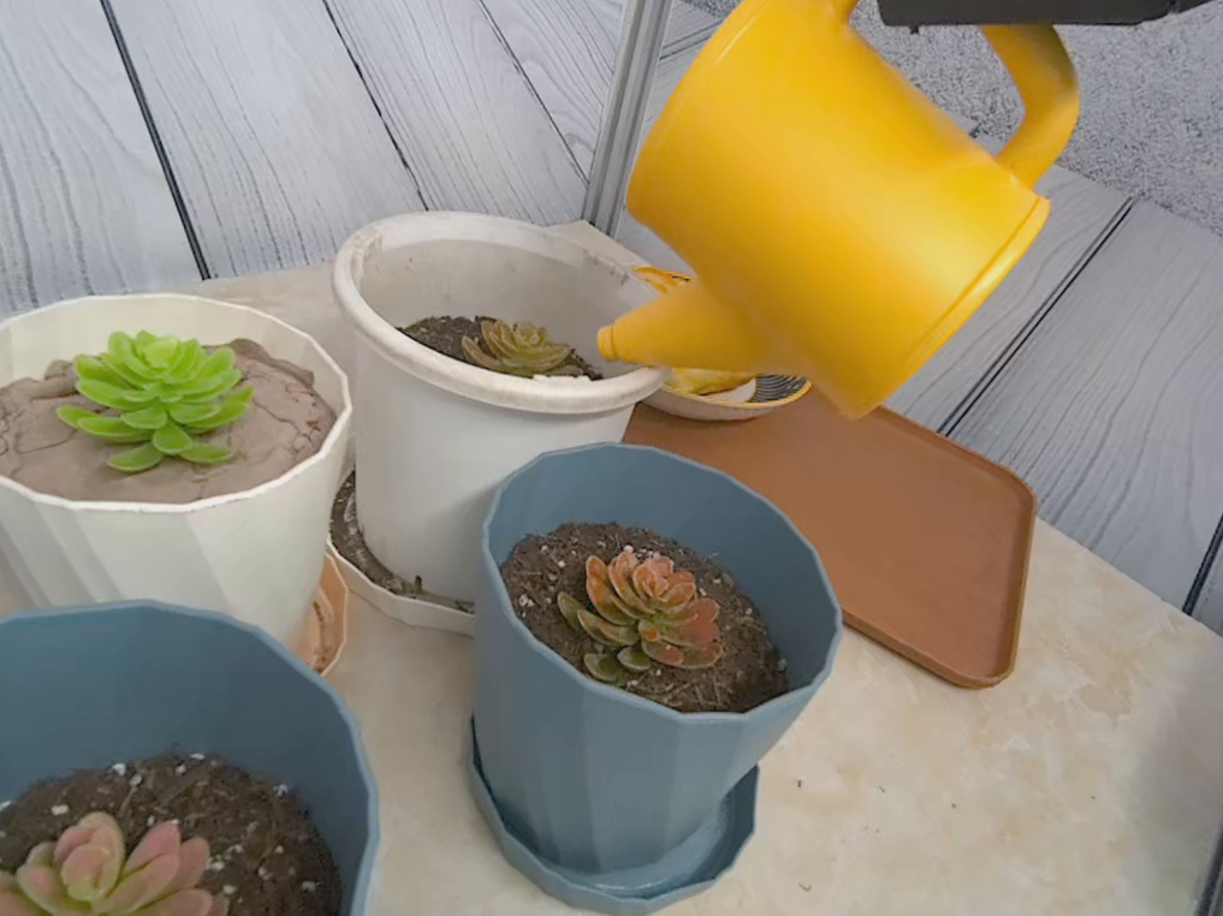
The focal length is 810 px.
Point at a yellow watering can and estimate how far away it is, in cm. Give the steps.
Position in the image: (838, 210)
Edge pixels: (692, 64), (968, 317)
Apparent size = sqrt((968 - 692)^2 + (317 - 64)^2) = 374 px
True size ≈ 11.8 cm
Depth = focal length * true size / apparent size = 810 * 11.8 / 374 = 25.6 cm
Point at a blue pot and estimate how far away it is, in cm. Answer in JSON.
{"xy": [60, 691], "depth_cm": 22.4}
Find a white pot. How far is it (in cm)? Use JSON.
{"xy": [453, 421], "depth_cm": 34.8}
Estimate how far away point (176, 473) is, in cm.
28.5
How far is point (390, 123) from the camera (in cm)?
67.2
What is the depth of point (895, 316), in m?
0.264
